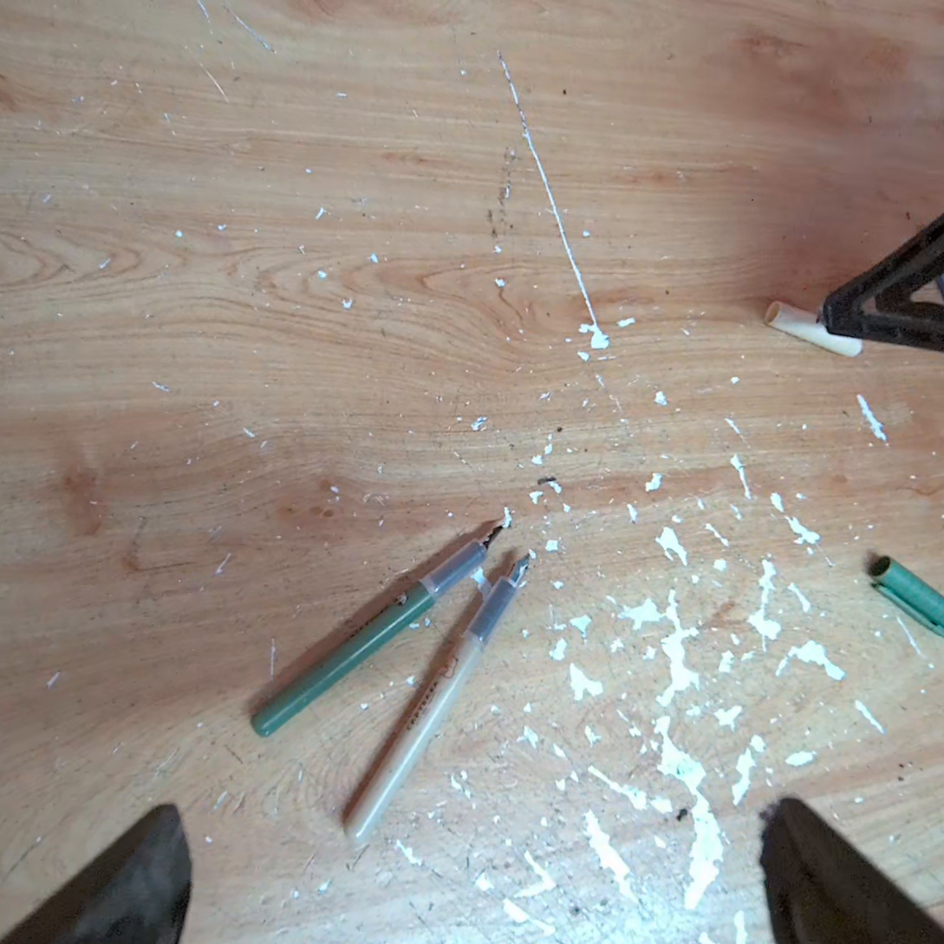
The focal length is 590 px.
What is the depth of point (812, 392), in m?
0.34
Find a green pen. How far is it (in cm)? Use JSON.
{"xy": [464, 561], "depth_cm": 25.0}
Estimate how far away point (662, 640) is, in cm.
27.3
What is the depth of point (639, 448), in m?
0.30
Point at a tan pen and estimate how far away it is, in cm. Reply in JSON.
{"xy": [440, 695], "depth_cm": 23.3}
